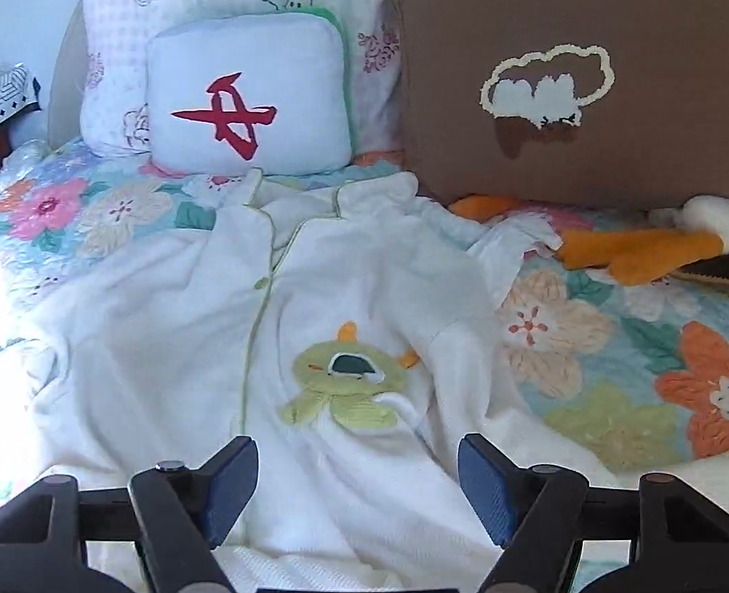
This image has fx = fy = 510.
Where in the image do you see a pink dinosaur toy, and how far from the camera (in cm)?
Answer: No pink dinosaur toy in view, so I can't say.
What's the distance from my viewpoint to the surface at [186, 420]? (in cm) A rough figure will do. Reply in plain English.
Answer: I'd estimate 42 cm.
Locate a white cushion and estimate the distance from the camera (cm).
Answer: [249, 99], 67 cm
What's the 3D distance the surface at [382, 334] to the surface at [188, 180]? (in cm) A rough figure will do. Reply in plain English.
Answer: Straight line: 44 cm.
